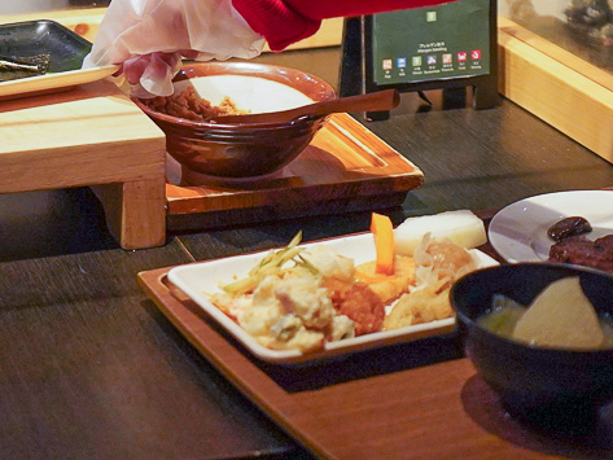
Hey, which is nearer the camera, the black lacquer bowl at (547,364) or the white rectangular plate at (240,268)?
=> The black lacquer bowl
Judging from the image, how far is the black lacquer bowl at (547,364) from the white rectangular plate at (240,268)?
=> 9.8 inches
